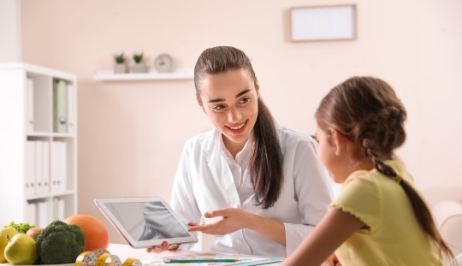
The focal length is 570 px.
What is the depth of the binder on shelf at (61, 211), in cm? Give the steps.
Edges: (62, 199), (61, 220)
True size ≈ 14.0 cm
Size in pixels = √((62 - 61)² + (220 - 199)²) = 21 px
Distance from the camera = focal length × true size / size in pixels = 570 × 14.0 / 21 = 380.0 cm
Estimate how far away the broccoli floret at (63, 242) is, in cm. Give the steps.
Edges: (36, 241), (85, 241)
True size ≈ 11.4 cm
Size in pixels = 85 - 36 = 49 px
Distance from the camera = focal length × true size / size in pixels = 570 × 11.4 / 49 = 132.6 cm
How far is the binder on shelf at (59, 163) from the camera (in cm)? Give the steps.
Edges: (59, 141), (59, 192)
True size ≈ 33.0 cm
Size in pixels = 192 - 141 = 51 px
Distance from the camera = focal length × true size / size in pixels = 570 × 33.0 / 51 = 368.8 cm
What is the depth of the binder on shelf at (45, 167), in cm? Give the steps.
Edges: (46, 141), (45, 193)
True size ≈ 33.0 cm
Size in pixels = √((46 - 45)² + (193 - 141)²) = 52 px
Distance from the camera = focal length × true size / size in pixels = 570 × 33.0 / 52 = 361.7 cm
